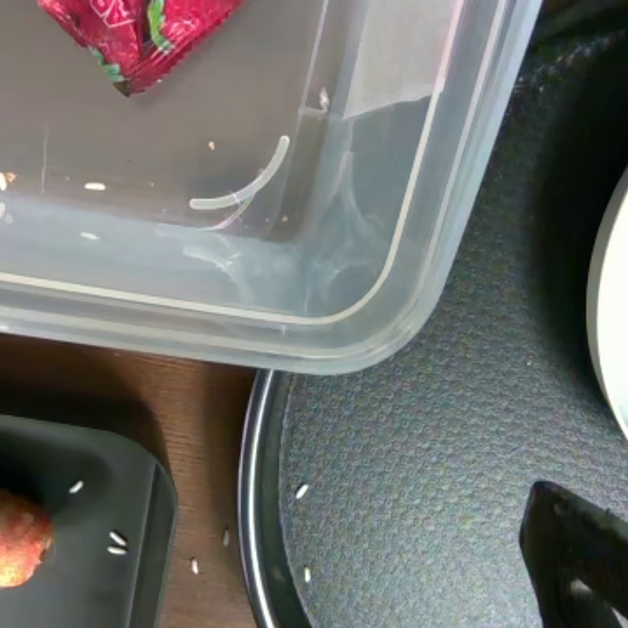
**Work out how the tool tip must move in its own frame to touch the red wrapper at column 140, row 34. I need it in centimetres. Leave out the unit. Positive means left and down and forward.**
[3.2, -7.3, 11.4]

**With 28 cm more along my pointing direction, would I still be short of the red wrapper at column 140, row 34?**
no

